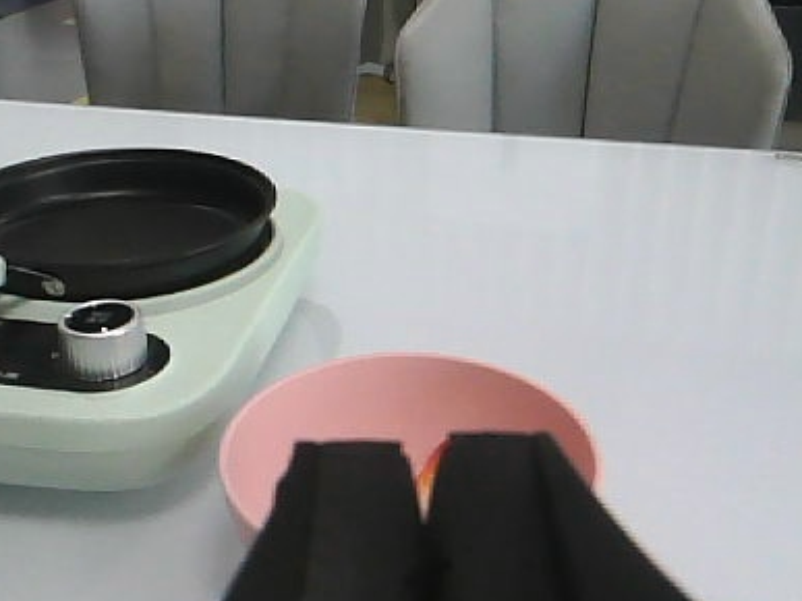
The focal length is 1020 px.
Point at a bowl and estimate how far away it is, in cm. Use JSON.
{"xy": [413, 398], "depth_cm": 41.4}
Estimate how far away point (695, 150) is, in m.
0.882
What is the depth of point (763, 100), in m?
1.180
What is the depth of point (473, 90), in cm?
132.0
